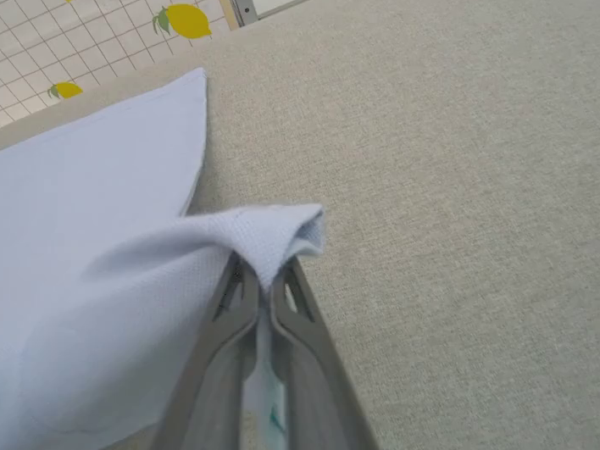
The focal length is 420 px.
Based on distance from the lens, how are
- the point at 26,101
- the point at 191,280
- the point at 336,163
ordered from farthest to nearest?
the point at 26,101 > the point at 336,163 > the point at 191,280

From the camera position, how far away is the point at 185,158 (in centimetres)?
32.2

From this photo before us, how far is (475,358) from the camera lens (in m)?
0.212

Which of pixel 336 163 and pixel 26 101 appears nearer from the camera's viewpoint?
pixel 336 163

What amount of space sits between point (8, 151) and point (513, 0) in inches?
19.82

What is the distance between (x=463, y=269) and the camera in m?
0.238

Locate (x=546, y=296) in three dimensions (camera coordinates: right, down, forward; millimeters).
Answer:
(123, 36, 226)

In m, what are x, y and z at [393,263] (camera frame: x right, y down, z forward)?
(0.052, 0.022, 0.244)

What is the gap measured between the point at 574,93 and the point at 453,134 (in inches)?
3.41

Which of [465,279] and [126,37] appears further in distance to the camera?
[126,37]

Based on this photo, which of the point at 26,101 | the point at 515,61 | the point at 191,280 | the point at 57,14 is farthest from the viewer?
the point at 26,101

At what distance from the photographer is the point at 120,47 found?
35.53 inches

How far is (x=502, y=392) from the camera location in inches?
7.96

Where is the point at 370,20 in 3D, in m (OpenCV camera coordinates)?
(0.066, -0.193, 0.402)

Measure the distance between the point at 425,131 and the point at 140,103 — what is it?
266 millimetres

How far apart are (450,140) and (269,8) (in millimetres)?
966

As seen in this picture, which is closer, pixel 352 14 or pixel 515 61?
pixel 515 61

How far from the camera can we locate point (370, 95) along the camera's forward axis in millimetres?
330

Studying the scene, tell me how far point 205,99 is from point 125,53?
69.2cm

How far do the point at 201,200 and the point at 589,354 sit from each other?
0.233 metres

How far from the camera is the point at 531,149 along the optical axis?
0.276m

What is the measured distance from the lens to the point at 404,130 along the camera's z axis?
30.1 cm

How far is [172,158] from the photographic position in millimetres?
324
